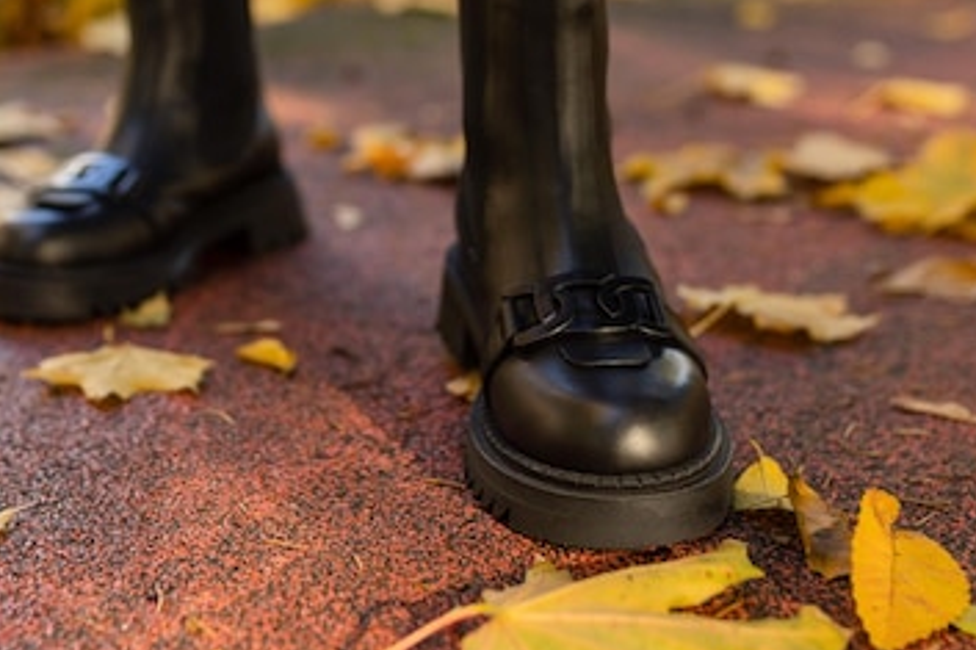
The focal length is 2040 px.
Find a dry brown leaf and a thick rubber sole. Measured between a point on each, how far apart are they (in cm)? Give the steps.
Dry brown leaf: pixel (783, 311), depth ≈ 111.8 cm
Thick rubber sole: pixel (147, 269), depth ≈ 114.7 cm
Difference across the image ≈ 35.3 cm
Depth difference = 114.7 − 111.8 = 2.9 cm
Distance = √(difference across the image² + depth difference²) = √(35.3² + 2.9²) = 35.4 cm
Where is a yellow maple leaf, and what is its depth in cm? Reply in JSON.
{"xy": [941, 181], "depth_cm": 132.6}
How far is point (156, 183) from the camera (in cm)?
116.3
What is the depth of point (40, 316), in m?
1.126
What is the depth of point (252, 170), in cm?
122.8
